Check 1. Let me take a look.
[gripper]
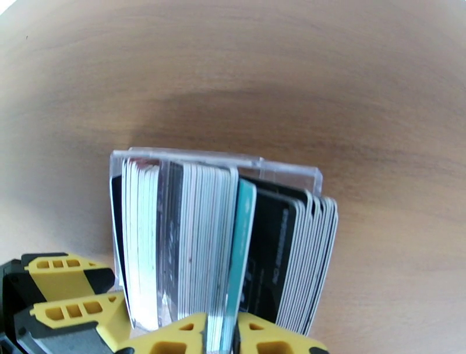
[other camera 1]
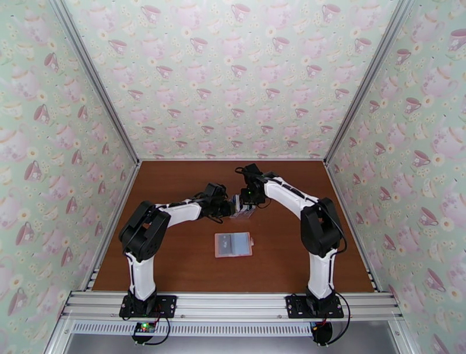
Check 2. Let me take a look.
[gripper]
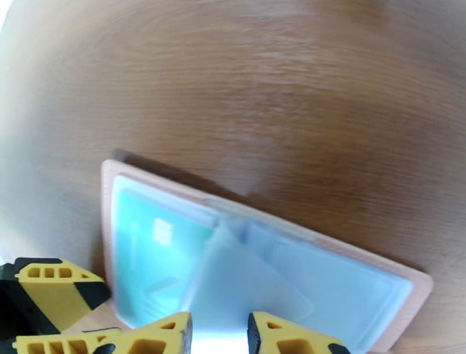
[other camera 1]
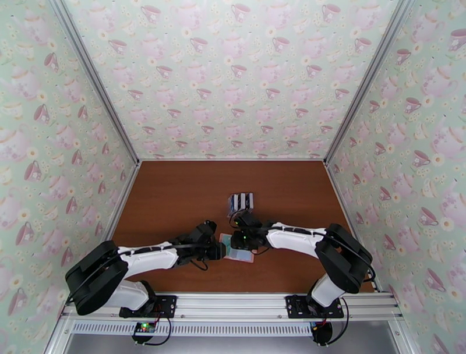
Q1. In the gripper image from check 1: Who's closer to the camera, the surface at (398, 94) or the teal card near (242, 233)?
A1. The teal card near (242, 233).

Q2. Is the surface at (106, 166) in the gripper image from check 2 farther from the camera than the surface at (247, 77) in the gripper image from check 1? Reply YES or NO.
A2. NO.

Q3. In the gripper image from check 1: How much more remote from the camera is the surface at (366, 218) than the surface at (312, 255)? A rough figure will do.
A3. 6cm.

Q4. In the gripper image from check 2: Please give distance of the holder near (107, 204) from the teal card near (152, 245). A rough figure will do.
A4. 4cm.

